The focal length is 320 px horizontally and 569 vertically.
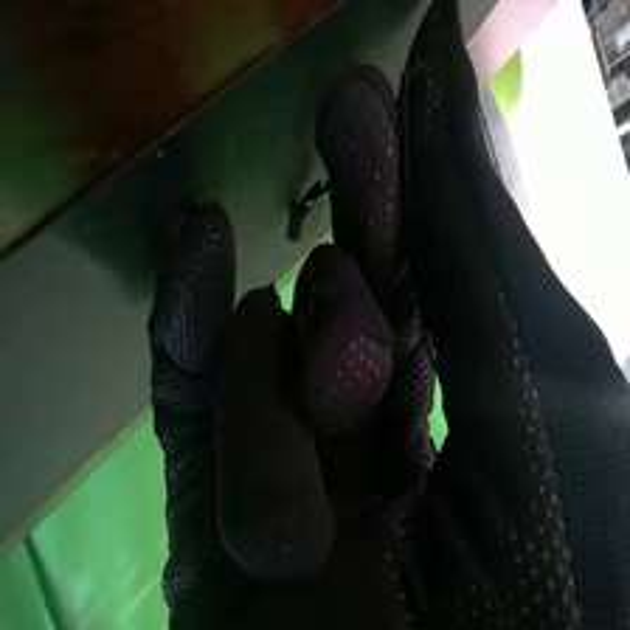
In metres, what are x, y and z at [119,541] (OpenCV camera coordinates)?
(-0.735, 0.476, 1.166)

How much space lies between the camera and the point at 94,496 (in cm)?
115.9

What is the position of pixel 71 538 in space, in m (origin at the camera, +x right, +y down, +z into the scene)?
(-0.886, 0.457, 1.133)

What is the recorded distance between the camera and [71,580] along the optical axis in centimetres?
112.3

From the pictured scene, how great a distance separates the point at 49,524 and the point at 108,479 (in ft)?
0.649

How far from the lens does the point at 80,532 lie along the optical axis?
1141 millimetres

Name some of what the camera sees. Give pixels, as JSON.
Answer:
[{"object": "small dark sprig", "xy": [302, 212]}]

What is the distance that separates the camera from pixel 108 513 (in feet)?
3.824

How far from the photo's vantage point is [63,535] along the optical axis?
3.698 ft

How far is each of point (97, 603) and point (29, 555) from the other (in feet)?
0.784

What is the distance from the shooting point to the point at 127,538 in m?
1.171

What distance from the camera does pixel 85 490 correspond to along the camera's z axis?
1156mm

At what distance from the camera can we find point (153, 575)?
3.897ft
